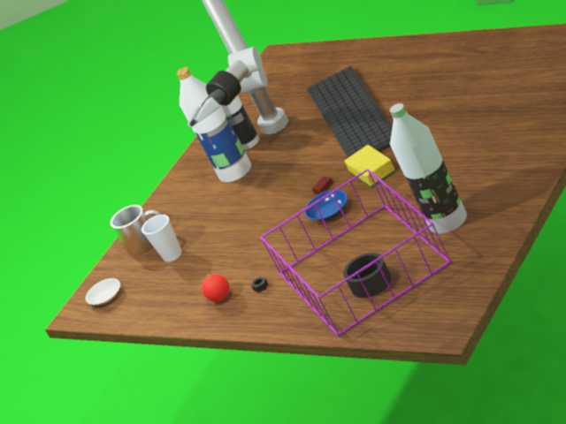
| distance camera to the bottle seen at 425,172 | 361 cm. |
| distance camera to the sponge seen at 370,162 | 397 cm. |
| distance camera to the block seen at 322,185 | 402 cm. |
| distance camera to the spot at pixel 329,206 | 396 cm. |
| distance camera to the spot at pixel 501,239 | 360 cm. |
| distance camera to the spot at pixel 269,118 | 432 cm. |
| the spot at pixel 297,306 or the spot at pixel 3,197 in front | The spot at pixel 297,306. |
| viewer distance to the spot at pixel 325,80 | 441 cm. |
